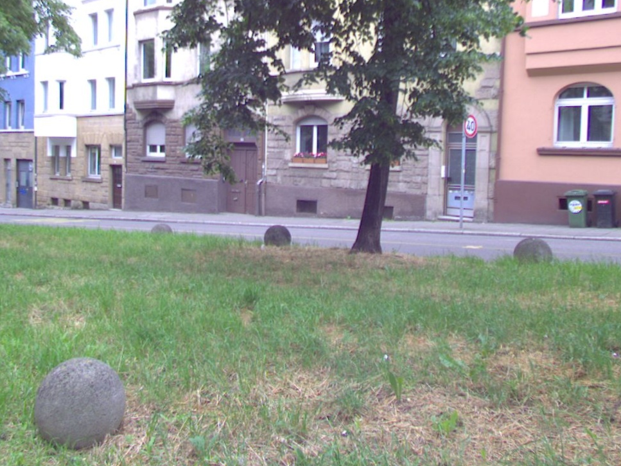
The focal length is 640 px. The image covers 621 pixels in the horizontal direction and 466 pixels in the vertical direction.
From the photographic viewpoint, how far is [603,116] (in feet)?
56.4

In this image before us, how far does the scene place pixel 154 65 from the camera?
26.8 meters

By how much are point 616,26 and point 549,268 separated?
1095 cm

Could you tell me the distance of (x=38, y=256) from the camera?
995cm

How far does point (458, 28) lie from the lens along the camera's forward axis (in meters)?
7.25

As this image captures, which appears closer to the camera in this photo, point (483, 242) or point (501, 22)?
point (501, 22)

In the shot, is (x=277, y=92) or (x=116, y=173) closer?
(x=277, y=92)

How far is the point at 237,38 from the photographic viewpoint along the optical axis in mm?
7986

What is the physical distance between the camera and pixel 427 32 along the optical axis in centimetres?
761

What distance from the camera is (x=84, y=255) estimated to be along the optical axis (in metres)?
10.3

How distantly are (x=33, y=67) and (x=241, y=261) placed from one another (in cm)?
3100

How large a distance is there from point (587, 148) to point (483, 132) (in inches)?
112

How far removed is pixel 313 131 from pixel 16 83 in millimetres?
20607

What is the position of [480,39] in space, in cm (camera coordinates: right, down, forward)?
(195, -217, 738)

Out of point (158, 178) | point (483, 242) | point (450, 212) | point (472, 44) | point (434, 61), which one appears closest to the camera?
point (472, 44)

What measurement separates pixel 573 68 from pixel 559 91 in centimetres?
71

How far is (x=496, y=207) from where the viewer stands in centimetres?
1836

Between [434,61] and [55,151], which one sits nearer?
[434,61]

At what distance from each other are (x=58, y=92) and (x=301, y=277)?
28308mm

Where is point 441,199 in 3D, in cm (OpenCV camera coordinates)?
(391, -101, 1959)

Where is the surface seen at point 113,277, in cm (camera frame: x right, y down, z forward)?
(-235, 51, 758)

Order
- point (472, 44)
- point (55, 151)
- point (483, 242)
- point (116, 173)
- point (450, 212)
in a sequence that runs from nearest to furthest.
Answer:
point (472, 44) < point (483, 242) < point (450, 212) < point (116, 173) < point (55, 151)

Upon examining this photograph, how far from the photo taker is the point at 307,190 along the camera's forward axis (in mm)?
22602
